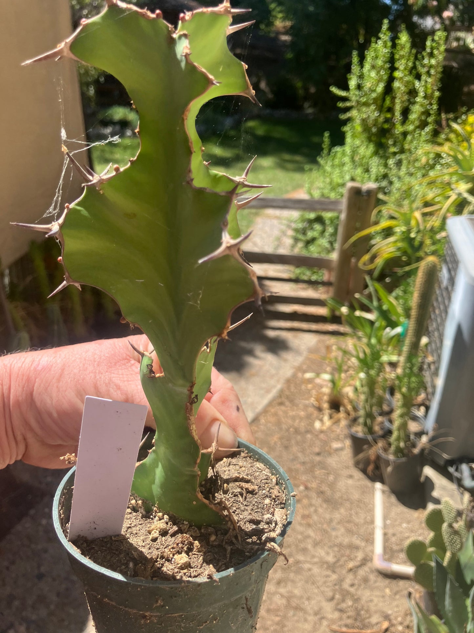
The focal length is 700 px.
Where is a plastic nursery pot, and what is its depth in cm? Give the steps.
Location: (362, 446)
Endpoints: (356, 417), (363, 472)
Span in pixels = √((363 - 356)² + (472 - 417)²) = 55 px
Real span ≈ 18.4 cm
Depth = focal length · real span / span in pixels = 700 · 18.4 / 55 = 234.2 cm
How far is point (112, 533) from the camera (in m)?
1.102
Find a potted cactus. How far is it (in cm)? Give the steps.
Location: (409, 389)
Endpoints: (396, 493), (426, 258)
Span in pixels = √((426 - 396)² + (493 - 258)²) = 237 px
Real span ≈ 72.7 cm
Depth = focal length · real span / span in pixels = 700 · 72.7 / 237 = 214.7 cm
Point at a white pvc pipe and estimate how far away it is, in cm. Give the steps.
Location: (380, 541)
Endpoints: (376, 483), (394, 575)
Span in pixels = √((394 - 376)² + (575 - 483)²) = 94 px
Real span ≈ 26.6 cm
Depth = focal length · real span / span in pixels = 700 · 26.6 / 94 = 198.1 cm
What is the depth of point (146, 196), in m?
0.985
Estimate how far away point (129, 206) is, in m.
0.987
